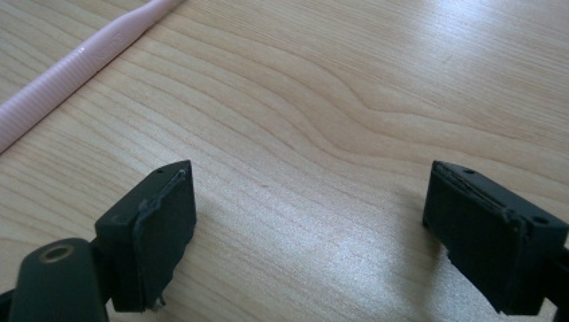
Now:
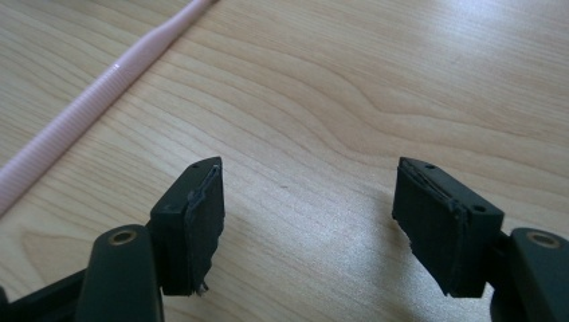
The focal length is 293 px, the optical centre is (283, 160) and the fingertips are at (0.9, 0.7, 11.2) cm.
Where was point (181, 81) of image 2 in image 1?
[156, 69]
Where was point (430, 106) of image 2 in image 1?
[420, 105]
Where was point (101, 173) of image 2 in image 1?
[57, 167]
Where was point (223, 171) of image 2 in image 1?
[196, 170]
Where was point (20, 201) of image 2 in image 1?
out of view
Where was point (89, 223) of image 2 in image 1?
[37, 223]
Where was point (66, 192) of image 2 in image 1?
[13, 188]
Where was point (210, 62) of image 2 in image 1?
[188, 51]
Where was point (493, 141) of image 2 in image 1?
[485, 143]
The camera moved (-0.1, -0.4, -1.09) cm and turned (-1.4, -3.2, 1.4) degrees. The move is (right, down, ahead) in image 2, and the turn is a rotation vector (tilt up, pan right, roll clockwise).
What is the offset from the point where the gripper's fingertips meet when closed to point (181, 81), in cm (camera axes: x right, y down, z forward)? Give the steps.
Same point in image 1: (156, 69)
Lens distortion: small
Without the rotation = (156, 69) rotated by (1.4, 3.2, -1.4) degrees = (172, 66)
Disparity in y = 66 − 81 = -15 px
Pixels from centre = 66 − 160 = -94 px
Depth = (focal length × move down − pixels from centre × move ahead) ÷ disparity = (293 × (-0.4) − (-94) × (-1.09)) ÷ (-15) = (-117.2 − 102.46) ÷ (-15) = -219.66 ÷ (-15) = 14.6 cm
Right of the camera = (x − centre x) × depth ÷ focal length = (181 − 283) × 14.6 ÷ 293 = -5.1 cm
Down from the camera = (y − centre y) × depth ÷ focal length = (81 − 160) × 14.6 ÷ 293 = -3.9 cm
Offset = (right, down, depth) − fingertips = (-5.1, -3.9, 14.6) − (0.9, 0.7, 11.2) = (-6.0, -4.6, 3.4) cm
Between the fingers? no
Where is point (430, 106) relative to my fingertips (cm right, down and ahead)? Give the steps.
Same point in image 1: (420, 105)
Lens distortion: small
Without the rotation = (420, 105) rotated by (1.4, 3.2, -1.4) degrees = (440, 92)
Disparity in y = 92 − 106 = -14 px
Pixels from centre = 92 − 160 = -68 px
Depth = (focal length × move down − pixels from centre × move ahead) ÷ disparity = (293 × (-0.4) − (-68) × (-1.09)) ÷ (-14) = (-117.2 − 74.12) ÷ (-14) = -191.32 ÷ (-14) = 13.7 cm
Right of the camera = (x − centre x) × depth ÷ focal length = (430 − 283) × 13.7 ÷ 293 = 6.9 cm
Down from the camera = (y − centre y) × depth ÷ focal length = (106 − 160) × 13.7 ÷ 293 = -2.5 cm
Offset = (right, down, depth) − fingertips = (6.9, -2.5, 13.7) − (0.9, 0.7, 11.2) = (6.0, -3.2, 2.5) cm
Between the fingers? no
